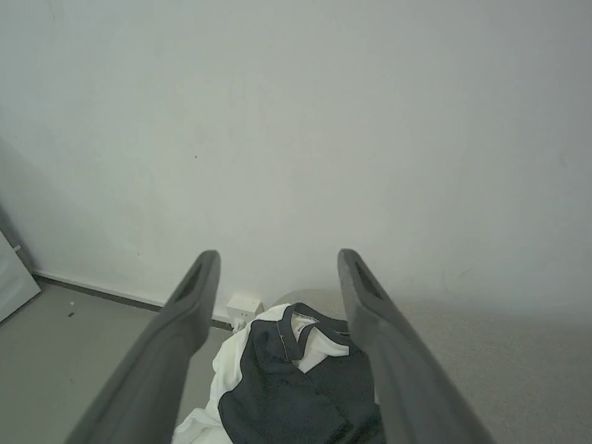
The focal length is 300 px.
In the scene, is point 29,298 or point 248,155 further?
point 29,298

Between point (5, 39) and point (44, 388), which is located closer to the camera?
point (5, 39)

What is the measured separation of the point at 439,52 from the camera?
41.0 cm

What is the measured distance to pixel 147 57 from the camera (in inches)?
21.74

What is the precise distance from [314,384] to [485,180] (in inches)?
15.71

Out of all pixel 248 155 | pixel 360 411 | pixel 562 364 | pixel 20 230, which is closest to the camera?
pixel 360 411

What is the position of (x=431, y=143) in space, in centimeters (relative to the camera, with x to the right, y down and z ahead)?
(21.3, -12.3, 47.8)

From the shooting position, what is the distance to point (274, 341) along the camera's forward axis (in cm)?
38.9

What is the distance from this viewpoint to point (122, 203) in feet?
2.671

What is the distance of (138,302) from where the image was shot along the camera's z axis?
109.7 cm

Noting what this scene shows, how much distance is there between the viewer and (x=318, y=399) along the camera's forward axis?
354 mm

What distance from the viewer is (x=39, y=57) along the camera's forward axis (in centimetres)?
63.9

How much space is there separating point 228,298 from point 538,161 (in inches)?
30.61

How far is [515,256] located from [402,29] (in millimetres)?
423

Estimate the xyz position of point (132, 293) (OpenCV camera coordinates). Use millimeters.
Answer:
(-596, 263, 1090)

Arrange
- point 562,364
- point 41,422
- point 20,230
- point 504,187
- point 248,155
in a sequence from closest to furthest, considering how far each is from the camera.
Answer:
1. point 562,364
2. point 504,187
3. point 248,155
4. point 41,422
5. point 20,230

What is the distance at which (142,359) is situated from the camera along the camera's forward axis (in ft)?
0.204

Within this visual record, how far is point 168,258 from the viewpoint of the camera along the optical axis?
88.5cm

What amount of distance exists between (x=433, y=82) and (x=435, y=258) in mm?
325

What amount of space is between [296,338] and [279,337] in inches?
1.30

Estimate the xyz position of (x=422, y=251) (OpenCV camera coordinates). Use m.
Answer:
(0.244, 0.058, 0.593)

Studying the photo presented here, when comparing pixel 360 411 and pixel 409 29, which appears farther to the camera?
pixel 409 29

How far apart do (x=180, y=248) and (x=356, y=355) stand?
58.8cm
